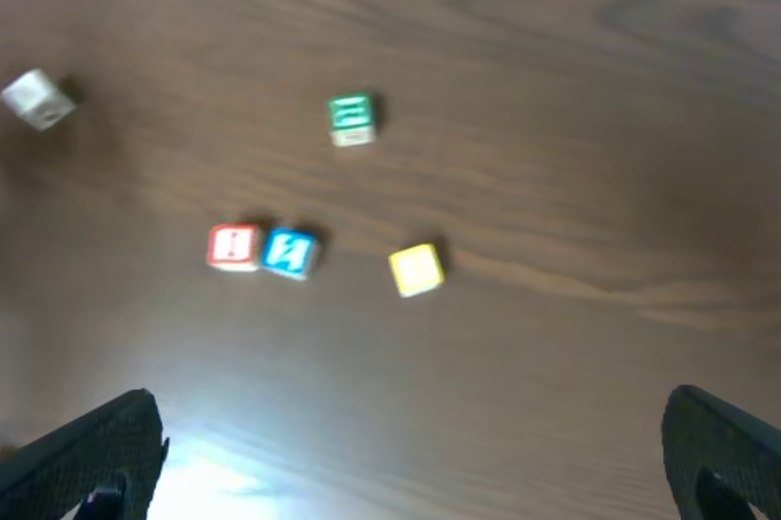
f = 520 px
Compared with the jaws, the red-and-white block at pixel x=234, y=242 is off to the left.
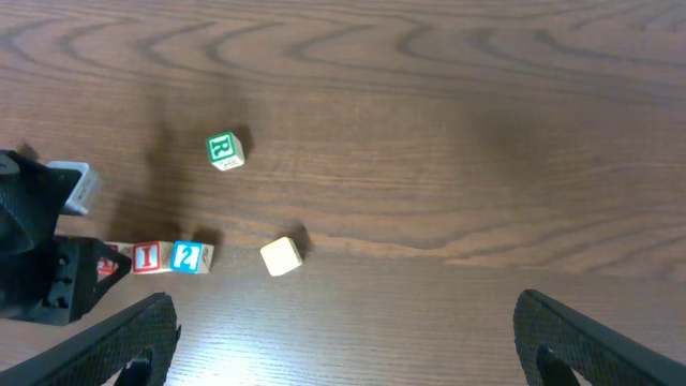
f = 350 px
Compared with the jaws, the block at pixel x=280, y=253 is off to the left.
